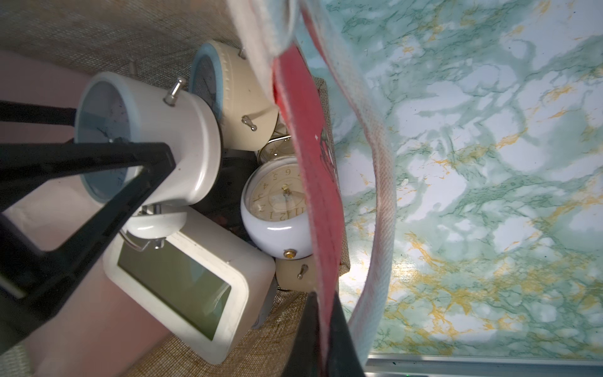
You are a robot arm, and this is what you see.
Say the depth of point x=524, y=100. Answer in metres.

~0.249 m

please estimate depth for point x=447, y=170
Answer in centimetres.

~26.9 cm

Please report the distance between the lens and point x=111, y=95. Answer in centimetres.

~12.5 cm

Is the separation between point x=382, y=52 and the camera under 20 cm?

no

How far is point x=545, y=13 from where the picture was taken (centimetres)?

~24.2 cm

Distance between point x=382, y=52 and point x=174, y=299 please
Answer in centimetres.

~33.5 cm

